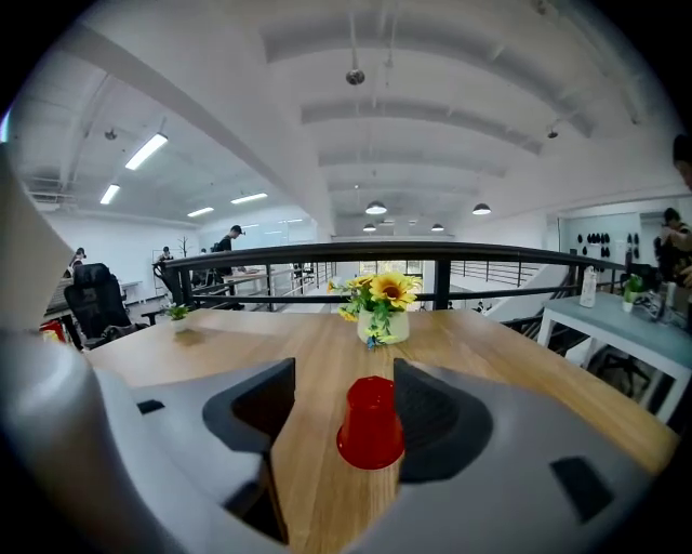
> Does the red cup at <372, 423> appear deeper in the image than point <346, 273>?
no
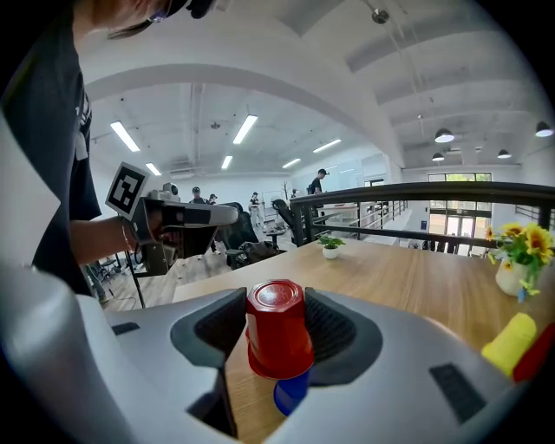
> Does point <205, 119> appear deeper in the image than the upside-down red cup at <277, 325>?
yes
